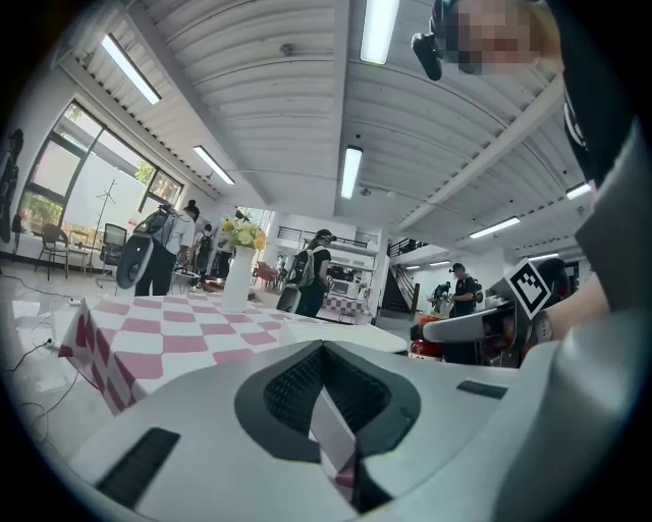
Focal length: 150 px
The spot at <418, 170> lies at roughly 211 cm from the camera.
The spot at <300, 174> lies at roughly 280 cm from the camera.
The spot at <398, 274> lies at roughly 514 cm from the camera.
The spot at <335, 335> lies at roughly 30 cm from the camera.
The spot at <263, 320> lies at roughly 49 cm from the camera.
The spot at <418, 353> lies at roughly 16 cm from the camera.
